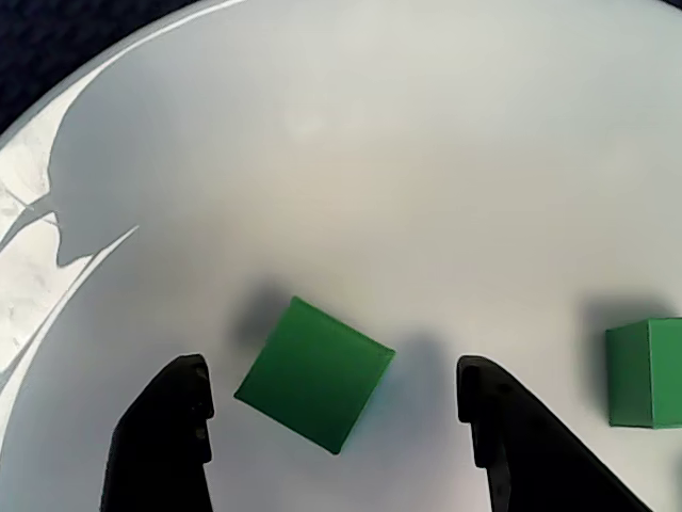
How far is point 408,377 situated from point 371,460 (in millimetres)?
19

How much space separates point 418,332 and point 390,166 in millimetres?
36

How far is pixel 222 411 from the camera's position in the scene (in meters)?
0.11

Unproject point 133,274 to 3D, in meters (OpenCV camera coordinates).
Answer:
(-0.055, 0.005, 0.118)

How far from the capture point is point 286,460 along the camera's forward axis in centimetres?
11.2

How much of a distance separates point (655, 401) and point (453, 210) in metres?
0.06

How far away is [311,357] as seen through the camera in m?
0.11

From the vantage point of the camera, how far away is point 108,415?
4.29 inches

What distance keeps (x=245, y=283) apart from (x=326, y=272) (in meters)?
0.02

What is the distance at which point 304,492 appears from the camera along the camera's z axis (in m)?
0.11

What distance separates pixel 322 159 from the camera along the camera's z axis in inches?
4.97

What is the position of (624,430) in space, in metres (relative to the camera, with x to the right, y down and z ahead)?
(0.055, 0.041, 0.118)

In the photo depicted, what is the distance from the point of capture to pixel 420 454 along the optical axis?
0.375ft

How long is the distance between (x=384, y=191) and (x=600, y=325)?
57 mm

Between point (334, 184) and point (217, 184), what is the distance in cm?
2.6

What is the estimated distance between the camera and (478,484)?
113 mm

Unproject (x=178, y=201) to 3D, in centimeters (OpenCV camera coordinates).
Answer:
(-4.5, -1.1, 12.1)

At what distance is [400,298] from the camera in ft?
0.40
